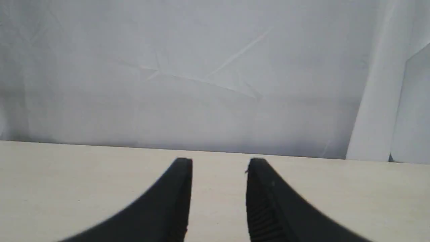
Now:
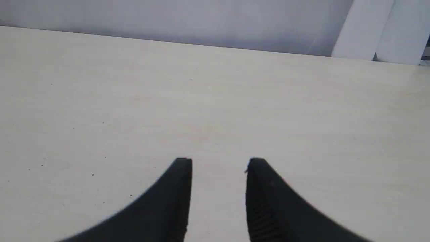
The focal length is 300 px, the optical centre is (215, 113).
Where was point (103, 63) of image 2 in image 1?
[127, 175]
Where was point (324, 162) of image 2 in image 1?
out of view
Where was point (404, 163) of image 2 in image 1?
out of view
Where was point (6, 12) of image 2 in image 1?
[44, 130]
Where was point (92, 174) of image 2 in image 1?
out of view
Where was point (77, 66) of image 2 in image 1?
[104, 180]
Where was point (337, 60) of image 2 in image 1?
[350, 162]
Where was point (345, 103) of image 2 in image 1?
[366, 210]
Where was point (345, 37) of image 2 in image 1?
[356, 140]
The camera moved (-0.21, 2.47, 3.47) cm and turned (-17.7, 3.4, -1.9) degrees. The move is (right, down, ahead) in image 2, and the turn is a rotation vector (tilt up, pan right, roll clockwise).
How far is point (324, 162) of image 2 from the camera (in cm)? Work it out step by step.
Same point in image 1: out of view, so can't triangulate
Estimated depth ≈ 39.2 cm
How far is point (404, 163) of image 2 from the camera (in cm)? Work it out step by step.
Same point in image 1: out of view, so can't triangulate
Estimated depth ≈ 41.0 cm
